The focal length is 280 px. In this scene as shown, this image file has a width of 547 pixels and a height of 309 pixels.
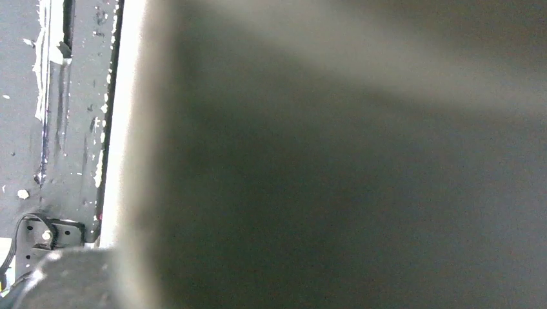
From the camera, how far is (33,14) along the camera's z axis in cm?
27.4

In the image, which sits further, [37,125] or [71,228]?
[71,228]

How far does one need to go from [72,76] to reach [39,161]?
106 millimetres

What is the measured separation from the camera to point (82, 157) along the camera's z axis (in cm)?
32.0

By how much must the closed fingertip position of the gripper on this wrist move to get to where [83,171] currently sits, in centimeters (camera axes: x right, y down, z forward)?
(-22.0, 0.2, 17.5)

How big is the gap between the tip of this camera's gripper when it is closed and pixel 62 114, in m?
0.28

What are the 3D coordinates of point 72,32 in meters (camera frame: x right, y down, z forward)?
(-0.205, -0.127, 0.284)

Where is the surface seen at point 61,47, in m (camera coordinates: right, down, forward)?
(-0.218, -0.111, 0.286)

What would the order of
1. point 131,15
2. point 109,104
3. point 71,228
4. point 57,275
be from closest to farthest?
point 57,275
point 131,15
point 109,104
point 71,228

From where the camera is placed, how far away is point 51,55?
0.938 feet

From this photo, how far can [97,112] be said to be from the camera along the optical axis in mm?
308

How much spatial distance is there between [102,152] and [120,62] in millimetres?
105

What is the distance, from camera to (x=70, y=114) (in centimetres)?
30.5

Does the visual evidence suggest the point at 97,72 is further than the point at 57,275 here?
Yes

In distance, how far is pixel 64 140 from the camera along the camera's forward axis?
312 mm

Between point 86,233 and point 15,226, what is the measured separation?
0.07 m

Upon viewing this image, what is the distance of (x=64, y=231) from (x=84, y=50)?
217 millimetres

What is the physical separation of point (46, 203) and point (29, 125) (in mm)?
93

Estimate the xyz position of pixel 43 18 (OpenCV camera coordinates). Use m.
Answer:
(-0.228, -0.136, 0.276)

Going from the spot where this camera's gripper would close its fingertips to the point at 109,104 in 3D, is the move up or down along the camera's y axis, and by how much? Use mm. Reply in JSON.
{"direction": "up", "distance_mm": 73}

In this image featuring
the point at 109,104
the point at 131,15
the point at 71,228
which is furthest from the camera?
the point at 71,228

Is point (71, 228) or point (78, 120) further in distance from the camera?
point (71, 228)

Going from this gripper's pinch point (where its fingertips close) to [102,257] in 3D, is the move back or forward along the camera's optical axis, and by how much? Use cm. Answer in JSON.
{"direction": "back", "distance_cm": 11.5}

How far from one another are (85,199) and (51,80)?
0.14m

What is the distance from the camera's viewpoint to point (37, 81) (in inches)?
11.43

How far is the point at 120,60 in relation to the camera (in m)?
0.30

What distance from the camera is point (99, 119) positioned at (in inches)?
12.24
